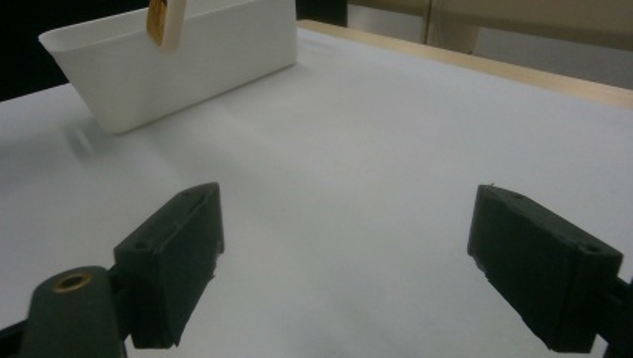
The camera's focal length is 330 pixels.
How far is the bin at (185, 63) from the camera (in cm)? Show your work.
Physical span ~ 25.9 cm
Opposite edges: (74, 85), (294, 20)
Apparent span = sqrt((294 - 74)**2 + (85 - 20)**2) = 229 px
Distance = focal length * physical span / apparent span = 330 * 25.9 / 229 = 37.3 cm
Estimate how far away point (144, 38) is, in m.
0.320
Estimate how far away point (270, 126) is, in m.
0.344
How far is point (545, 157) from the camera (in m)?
0.268
